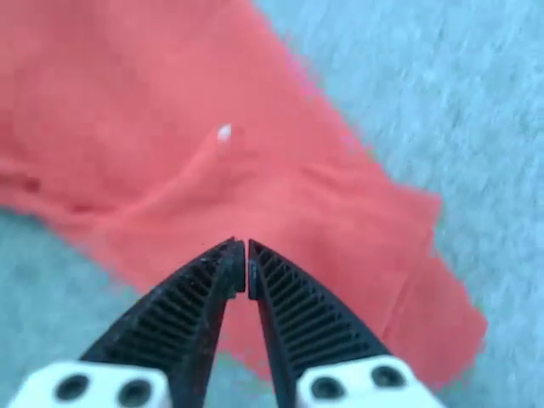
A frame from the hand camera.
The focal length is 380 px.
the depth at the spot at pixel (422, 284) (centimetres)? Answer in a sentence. I'd estimate 19.4 cm.
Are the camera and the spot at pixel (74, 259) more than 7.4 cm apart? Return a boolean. true
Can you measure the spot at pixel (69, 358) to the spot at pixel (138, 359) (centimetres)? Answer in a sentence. The distance is about 11.9 cm.
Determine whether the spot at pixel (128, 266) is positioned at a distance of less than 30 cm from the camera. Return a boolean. true
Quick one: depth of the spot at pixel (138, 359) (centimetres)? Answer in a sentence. Its depth is about 8.1 cm.
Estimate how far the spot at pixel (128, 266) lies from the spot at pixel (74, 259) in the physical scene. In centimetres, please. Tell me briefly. Roughly 2.2 cm in a straight line.
